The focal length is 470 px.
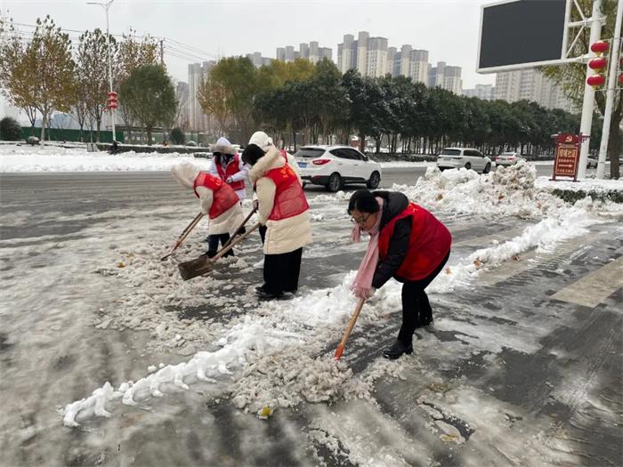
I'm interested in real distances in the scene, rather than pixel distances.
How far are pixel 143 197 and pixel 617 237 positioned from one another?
10.3 meters

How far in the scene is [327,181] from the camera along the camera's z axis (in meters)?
14.6

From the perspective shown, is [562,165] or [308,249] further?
[562,165]

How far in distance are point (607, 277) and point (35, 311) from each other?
6.33 meters

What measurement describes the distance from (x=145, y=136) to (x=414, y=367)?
4680cm

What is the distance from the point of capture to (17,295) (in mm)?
4516

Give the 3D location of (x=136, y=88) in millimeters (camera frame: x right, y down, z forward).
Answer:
(-12599, -10451, 33625)

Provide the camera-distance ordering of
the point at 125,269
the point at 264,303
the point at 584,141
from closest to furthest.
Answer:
the point at 264,303 < the point at 125,269 < the point at 584,141

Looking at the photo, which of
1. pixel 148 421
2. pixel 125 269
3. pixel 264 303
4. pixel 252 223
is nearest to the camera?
pixel 148 421

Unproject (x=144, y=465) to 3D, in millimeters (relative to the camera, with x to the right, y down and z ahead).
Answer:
(-809, 1126, 2262)

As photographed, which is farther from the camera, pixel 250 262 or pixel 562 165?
pixel 562 165

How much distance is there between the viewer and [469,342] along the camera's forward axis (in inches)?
148

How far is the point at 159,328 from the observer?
377 cm

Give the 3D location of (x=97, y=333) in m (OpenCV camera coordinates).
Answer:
(-1.71, 0.80, 3.74)

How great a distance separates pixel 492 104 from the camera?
49031 mm

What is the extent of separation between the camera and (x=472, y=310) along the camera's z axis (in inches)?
175

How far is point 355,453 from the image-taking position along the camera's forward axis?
2.39 metres

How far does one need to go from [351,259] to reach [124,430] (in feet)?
13.7

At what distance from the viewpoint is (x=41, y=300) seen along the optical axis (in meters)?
4.41

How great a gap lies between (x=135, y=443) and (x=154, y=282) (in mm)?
2683

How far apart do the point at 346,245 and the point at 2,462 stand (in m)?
5.37

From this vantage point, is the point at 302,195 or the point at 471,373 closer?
the point at 471,373

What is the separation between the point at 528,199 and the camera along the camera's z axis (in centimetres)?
1144
